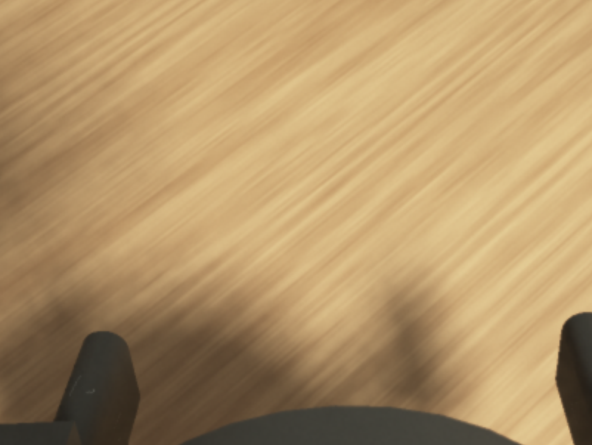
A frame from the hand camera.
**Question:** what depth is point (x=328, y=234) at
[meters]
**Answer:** 0.271 meters

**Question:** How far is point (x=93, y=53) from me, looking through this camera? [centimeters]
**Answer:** 28.6 centimeters

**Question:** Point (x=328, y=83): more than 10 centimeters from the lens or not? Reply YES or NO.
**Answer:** YES

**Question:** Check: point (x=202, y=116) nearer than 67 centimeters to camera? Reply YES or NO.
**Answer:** YES

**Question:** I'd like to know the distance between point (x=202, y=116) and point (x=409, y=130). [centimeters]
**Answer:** 6.6 centimeters

